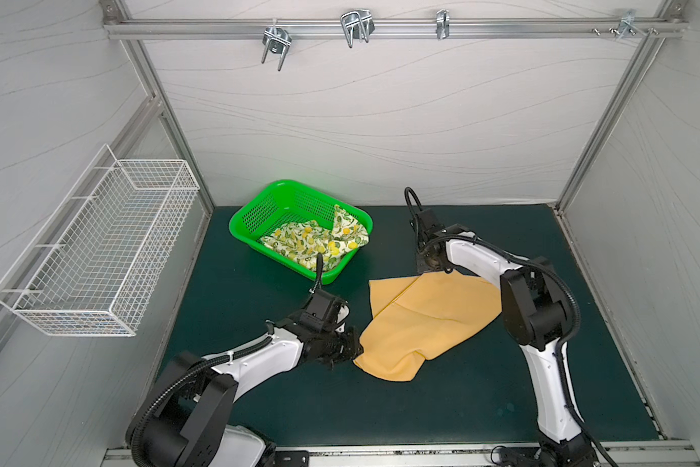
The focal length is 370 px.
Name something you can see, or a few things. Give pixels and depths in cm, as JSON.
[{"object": "metal bolt bracket", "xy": [627, 23], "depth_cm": 78.6}, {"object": "left rear frame post", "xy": [150, 78], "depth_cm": 90.2}, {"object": "aluminium top crossbar", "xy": [587, 28], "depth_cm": 81.9}, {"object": "aluminium corner frame post", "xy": [642, 60], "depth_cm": 89.0}]
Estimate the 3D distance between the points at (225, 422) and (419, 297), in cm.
64.7
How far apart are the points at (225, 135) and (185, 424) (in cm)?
83.8
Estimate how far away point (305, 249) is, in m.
1.043
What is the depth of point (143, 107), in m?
0.912
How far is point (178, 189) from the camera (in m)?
0.742
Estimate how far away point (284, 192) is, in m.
1.173
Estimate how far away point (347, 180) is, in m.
1.201
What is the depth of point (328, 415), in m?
0.812
